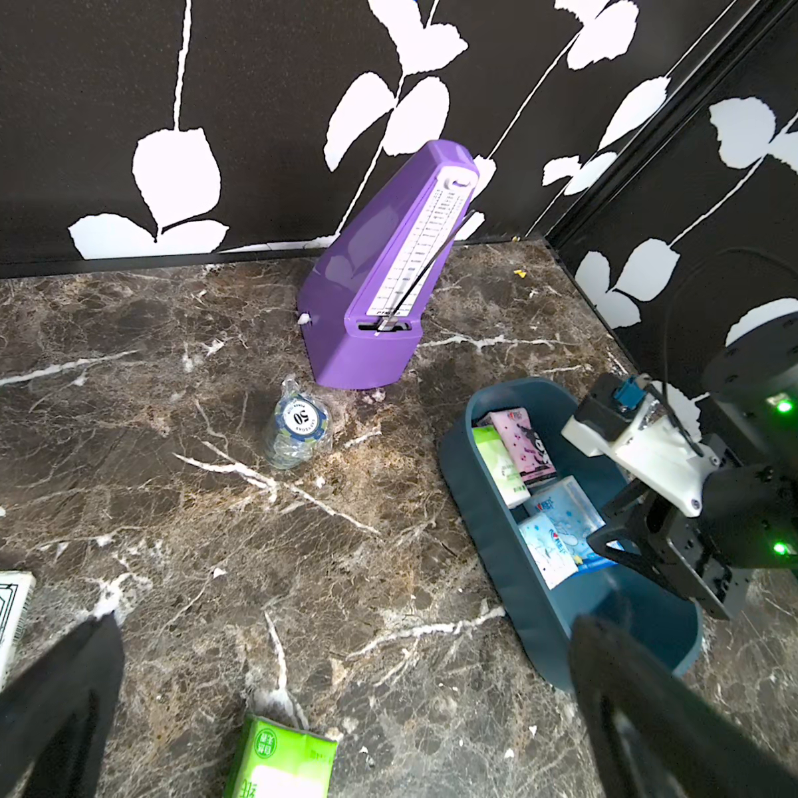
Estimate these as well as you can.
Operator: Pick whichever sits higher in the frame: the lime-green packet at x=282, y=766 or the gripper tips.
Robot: the gripper tips
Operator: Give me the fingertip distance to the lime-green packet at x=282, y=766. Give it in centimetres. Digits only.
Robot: 20.9
